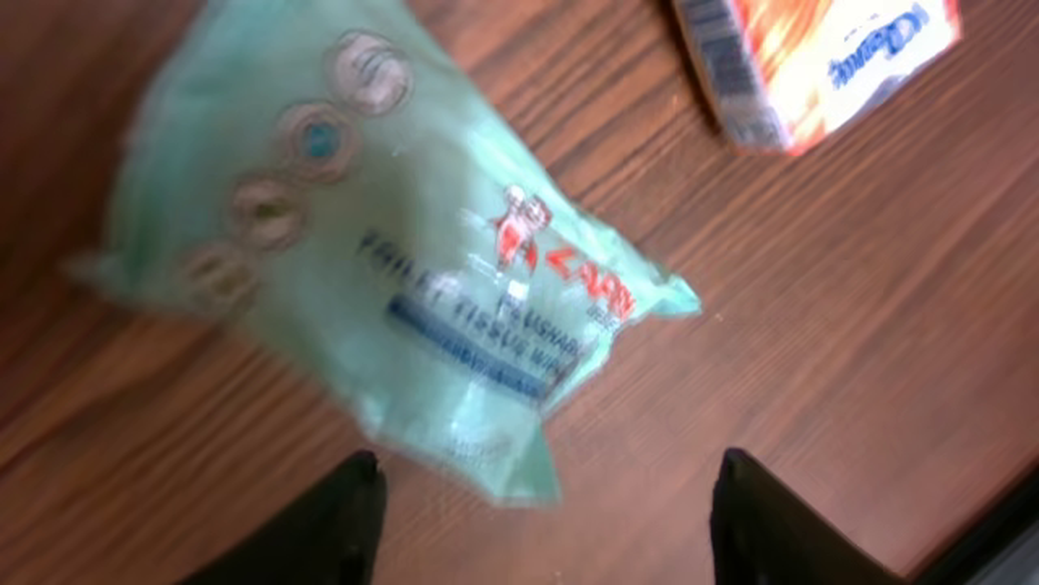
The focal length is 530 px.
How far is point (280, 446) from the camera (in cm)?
13.8
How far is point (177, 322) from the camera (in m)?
0.118
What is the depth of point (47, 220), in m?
0.102
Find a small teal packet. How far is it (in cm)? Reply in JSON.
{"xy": [344, 216], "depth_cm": 9.5}
